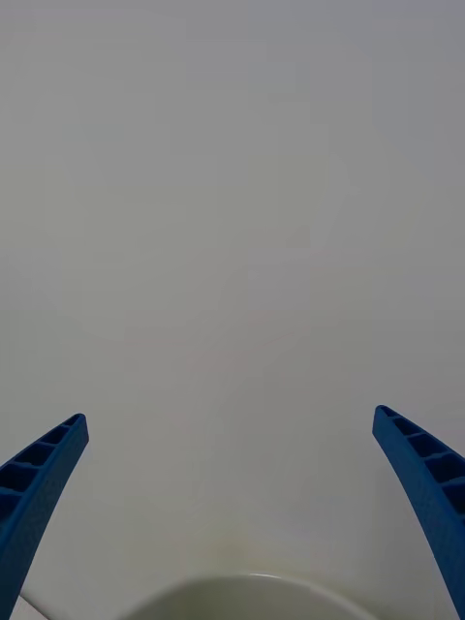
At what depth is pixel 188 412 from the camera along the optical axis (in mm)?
265

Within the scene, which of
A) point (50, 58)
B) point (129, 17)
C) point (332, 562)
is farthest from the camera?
point (50, 58)

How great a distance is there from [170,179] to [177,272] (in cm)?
6.3

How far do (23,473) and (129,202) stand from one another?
0.203 m

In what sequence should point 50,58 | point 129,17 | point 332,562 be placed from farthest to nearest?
point 50,58, point 129,17, point 332,562

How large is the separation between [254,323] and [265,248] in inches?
1.82

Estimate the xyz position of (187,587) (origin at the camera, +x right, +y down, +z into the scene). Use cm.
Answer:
(-2.8, 17.8, 24.2)

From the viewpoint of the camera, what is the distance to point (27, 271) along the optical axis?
326 mm

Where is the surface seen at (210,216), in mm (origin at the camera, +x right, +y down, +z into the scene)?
(-13, -61, 246)

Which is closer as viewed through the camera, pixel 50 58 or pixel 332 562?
pixel 332 562

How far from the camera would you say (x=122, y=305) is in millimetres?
284

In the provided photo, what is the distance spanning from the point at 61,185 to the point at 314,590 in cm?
33.4

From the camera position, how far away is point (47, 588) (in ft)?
1.081

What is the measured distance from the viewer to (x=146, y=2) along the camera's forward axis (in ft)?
0.849

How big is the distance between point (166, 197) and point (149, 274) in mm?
54

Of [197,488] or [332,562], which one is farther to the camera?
[197,488]

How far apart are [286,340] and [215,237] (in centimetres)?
7.9

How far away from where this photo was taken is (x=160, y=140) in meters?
0.260

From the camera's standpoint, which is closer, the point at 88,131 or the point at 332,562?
the point at 332,562

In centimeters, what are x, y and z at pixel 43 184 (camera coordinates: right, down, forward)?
(-15.2, -10.2, 30.5)

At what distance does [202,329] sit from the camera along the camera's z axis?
25.2cm

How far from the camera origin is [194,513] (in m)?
0.269

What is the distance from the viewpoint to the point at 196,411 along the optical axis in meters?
0.262
